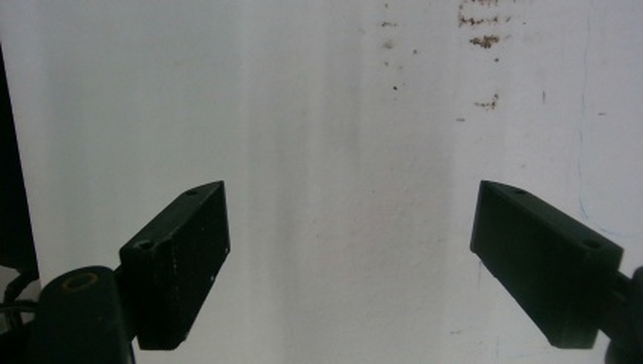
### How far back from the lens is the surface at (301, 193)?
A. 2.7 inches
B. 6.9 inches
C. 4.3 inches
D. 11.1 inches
B

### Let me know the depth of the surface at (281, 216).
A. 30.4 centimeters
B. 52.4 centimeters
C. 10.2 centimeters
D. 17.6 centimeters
D

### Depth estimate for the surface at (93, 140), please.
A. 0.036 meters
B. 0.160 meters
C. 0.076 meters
B

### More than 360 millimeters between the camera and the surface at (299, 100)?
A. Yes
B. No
B

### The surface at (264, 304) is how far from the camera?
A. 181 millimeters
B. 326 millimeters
A

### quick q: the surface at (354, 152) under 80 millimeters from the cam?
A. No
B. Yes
A

